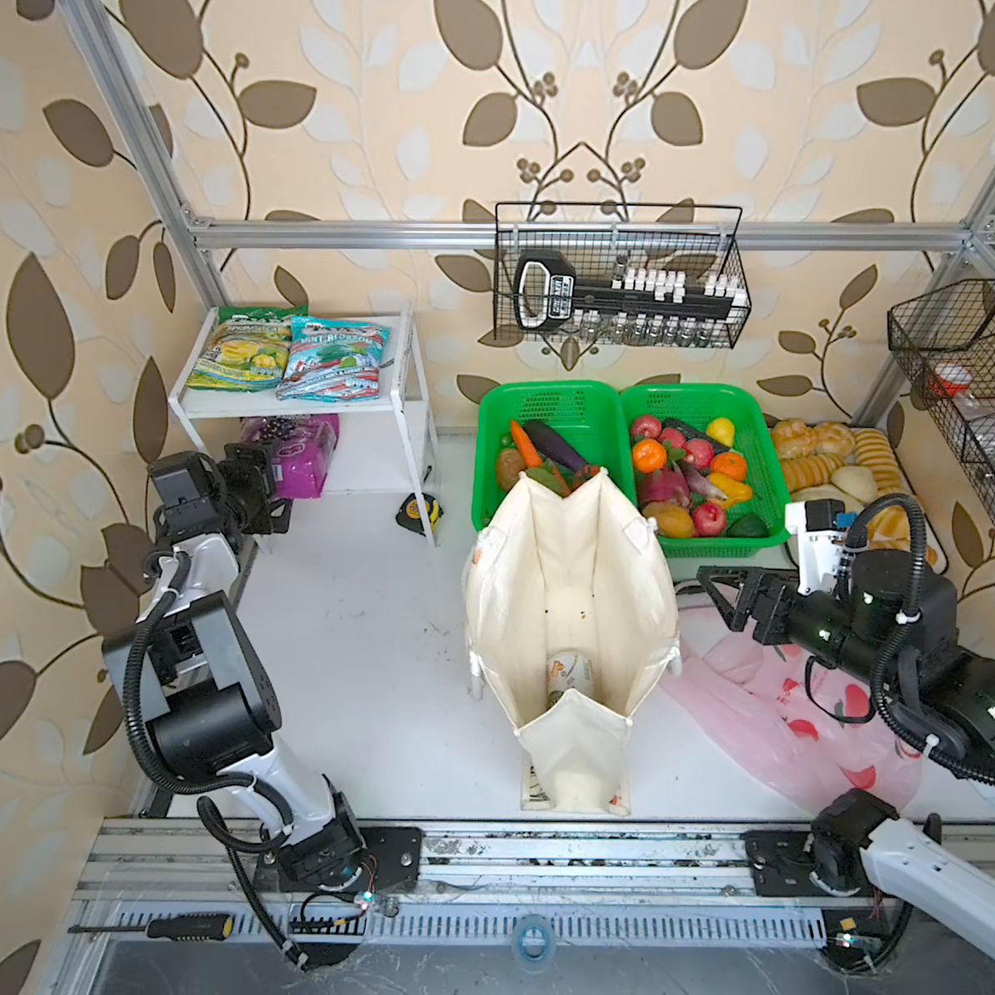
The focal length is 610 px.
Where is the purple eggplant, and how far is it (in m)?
(546, 438), 1.160 m
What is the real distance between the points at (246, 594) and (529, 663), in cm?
49.2
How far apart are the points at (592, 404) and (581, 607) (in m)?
0.404
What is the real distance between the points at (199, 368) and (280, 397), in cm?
13.9
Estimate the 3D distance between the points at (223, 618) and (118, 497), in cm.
44.4
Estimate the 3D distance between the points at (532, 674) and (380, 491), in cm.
35.6
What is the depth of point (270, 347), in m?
0.835
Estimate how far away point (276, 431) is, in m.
0.915
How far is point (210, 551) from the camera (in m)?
0.623
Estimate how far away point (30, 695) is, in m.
0.671
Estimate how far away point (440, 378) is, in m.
1.175
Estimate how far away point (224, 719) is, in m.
0.477
